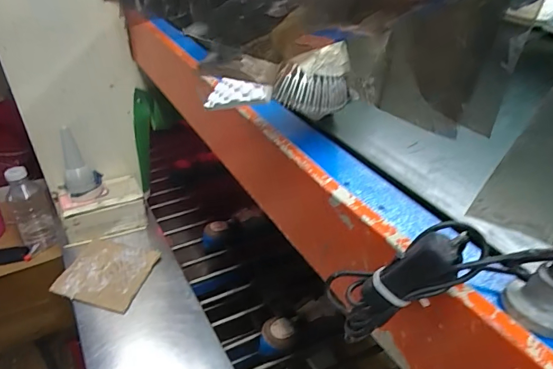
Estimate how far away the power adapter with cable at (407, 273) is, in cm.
24.1
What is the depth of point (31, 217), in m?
1.00
